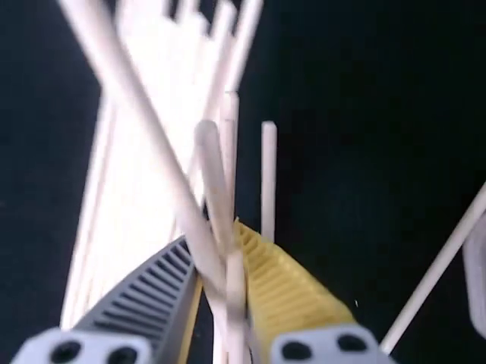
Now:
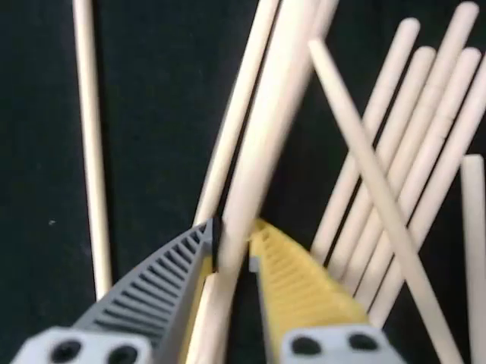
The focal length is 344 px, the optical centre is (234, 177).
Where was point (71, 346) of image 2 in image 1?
on the gripper
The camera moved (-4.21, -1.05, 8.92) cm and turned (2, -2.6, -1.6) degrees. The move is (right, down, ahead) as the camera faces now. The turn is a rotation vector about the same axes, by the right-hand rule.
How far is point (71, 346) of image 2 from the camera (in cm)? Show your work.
Match in image 1: it moves with the camera, so can't triangulate
Depth ≈ 7.2 cm
